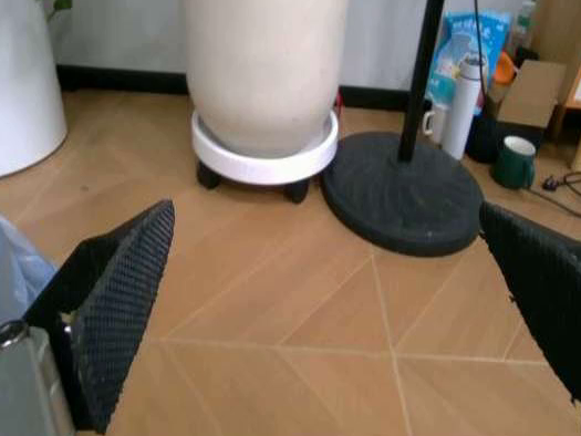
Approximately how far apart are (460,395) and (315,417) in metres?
0.25

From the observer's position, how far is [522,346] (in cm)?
67.0

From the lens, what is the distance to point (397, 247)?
805mm

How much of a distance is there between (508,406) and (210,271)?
57.0cm

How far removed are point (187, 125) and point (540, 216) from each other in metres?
1.05

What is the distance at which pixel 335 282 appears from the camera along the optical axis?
0.75 metres

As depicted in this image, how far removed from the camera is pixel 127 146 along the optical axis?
104.6 centimetres

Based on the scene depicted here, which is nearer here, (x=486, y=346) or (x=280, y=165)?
(x=486, y=346)

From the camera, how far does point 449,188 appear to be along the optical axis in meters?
0.90

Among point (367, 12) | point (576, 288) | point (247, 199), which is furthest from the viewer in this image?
point (367, 12)

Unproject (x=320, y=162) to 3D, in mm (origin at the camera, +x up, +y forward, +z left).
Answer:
(104, 887, -76)

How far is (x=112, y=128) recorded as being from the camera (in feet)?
3.65

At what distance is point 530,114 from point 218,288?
3.132 ft

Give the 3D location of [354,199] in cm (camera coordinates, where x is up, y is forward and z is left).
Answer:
(3.3, 86.1, -15.6)

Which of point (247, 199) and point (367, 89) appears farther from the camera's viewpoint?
point (367, 89)

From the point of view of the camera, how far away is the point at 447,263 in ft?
2.63

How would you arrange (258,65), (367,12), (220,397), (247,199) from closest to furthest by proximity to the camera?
(220,397), (258,65), (247,199), (367,12)

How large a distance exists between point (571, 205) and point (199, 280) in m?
1.01

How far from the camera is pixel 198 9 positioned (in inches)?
28.26

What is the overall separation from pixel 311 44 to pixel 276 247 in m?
0.34

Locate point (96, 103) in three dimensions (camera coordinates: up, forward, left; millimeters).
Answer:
(298, 1219, 672)

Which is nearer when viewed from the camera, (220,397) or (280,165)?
(220,397)

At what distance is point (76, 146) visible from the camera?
1.03 metres
